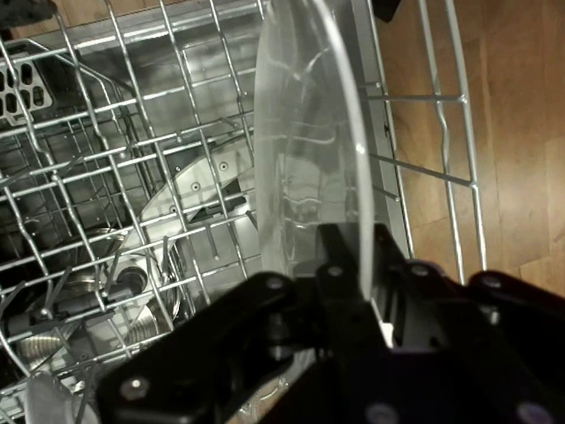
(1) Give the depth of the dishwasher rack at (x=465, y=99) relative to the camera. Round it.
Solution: Maybe 28 centimeters.
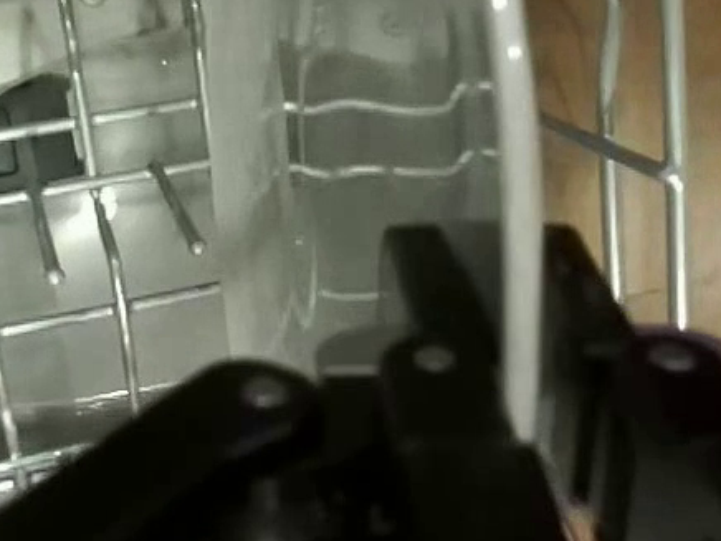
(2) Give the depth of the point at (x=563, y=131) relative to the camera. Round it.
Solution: Maybe 33 centimeters.
